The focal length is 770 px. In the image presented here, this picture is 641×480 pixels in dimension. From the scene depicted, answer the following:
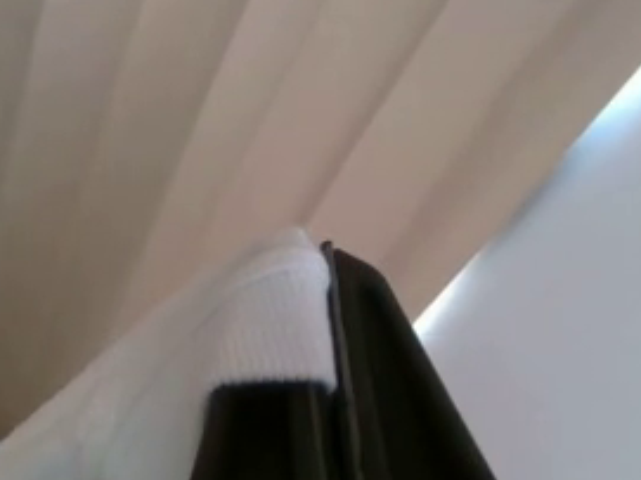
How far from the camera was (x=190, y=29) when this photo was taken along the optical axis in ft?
2.59

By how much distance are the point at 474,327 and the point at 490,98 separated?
1.008 ft

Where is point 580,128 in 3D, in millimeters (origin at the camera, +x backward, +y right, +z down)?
(-923, 297, -126)

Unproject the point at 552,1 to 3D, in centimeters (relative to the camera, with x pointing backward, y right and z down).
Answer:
(-82.4, 23.3, -24.1)

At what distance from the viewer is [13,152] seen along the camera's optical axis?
0.87 meters

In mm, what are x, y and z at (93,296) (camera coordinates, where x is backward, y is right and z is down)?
(-1063, -321, 80)

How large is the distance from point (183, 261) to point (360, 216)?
24.3cm

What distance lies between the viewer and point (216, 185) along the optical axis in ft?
3.07

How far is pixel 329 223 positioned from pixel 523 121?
10.21 inches

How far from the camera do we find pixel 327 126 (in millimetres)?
889

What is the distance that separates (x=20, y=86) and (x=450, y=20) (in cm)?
45.6

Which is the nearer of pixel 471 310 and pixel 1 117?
pixel 1 117

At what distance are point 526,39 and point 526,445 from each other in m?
0.45

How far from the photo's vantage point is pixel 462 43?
2.747 feet

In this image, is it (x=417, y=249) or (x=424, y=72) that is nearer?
(x=424, y=72)

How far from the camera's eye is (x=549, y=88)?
0.90 meters

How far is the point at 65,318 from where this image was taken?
108.6cm

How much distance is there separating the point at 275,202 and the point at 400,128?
0.18m

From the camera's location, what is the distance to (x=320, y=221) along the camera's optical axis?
988 millimetres

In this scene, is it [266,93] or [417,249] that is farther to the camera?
[417,249]

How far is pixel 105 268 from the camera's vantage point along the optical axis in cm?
102.2
